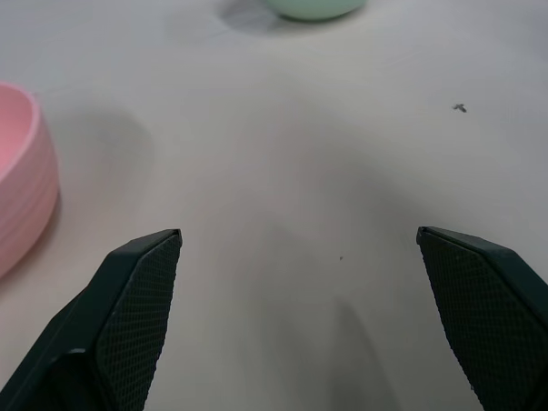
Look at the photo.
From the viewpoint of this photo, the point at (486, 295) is 2.8 inches away.
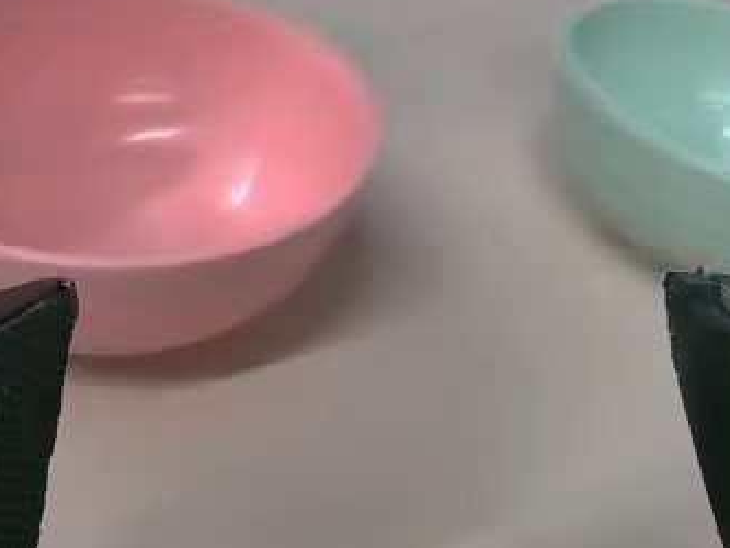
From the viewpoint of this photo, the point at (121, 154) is 10.4 inches away.
